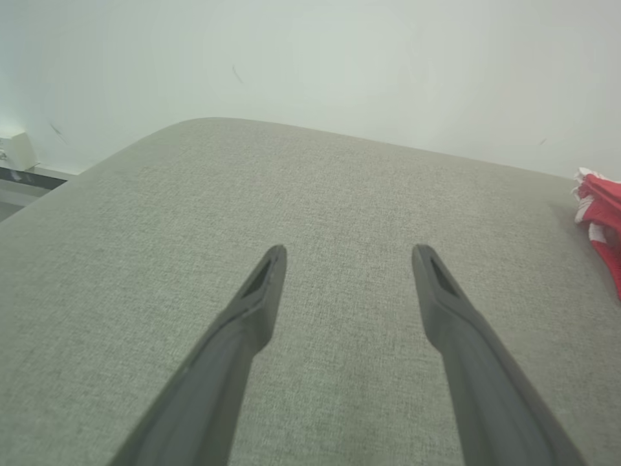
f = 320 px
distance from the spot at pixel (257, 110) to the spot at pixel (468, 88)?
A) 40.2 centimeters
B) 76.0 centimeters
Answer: A)
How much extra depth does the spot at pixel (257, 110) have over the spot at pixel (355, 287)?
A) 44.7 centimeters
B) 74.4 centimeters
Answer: A)
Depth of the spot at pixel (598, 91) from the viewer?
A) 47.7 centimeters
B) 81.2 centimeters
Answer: A)
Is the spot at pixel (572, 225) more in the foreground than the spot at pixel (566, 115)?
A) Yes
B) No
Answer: A)
